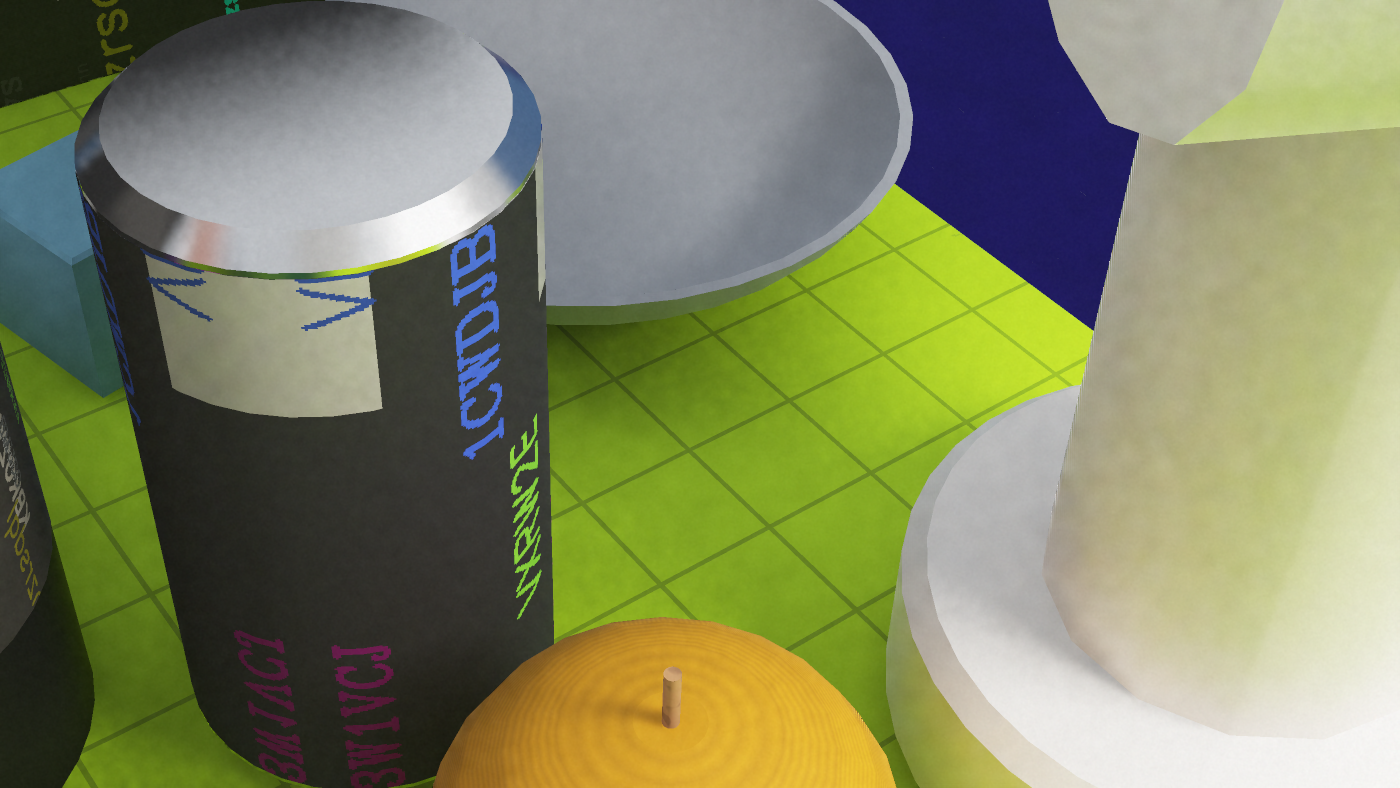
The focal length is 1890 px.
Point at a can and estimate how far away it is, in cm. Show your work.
Pixel: (333, 372)
Edge pixels: (127, 399), (547, 389)
Apparent span = √((547 − 127)² + (399 − 389)²) = 420 px
Actual span ≈ 6.3 cm
Depth = focal length × actual span / apparent span = 1890 × 6.3 / 420 = 28.4 cm
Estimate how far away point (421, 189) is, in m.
0.26
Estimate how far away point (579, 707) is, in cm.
26.2
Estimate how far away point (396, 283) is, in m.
0.25
